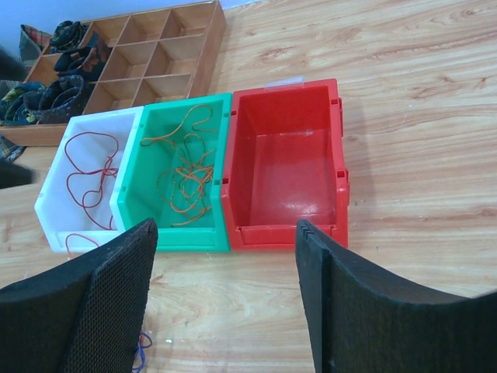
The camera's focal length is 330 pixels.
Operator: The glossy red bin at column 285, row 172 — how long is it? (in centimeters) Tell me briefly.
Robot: Roughly 18.1cm.
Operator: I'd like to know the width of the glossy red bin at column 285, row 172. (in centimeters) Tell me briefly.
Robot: 12.0cm wide.
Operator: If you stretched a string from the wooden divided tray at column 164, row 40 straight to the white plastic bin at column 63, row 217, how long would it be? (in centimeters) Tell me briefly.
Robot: ~32.0cm
